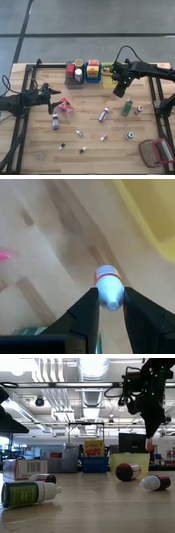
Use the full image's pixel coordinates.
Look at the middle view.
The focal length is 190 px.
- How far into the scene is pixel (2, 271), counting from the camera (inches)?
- 9.1 in
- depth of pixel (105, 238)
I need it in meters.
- 0.213 m
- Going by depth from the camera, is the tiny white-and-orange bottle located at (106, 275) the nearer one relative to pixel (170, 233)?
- yep
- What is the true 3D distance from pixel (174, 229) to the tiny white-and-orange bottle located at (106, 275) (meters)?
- 0.133 m
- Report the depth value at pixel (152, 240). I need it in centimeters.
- 20.9 cm
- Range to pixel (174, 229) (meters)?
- 0.206 m
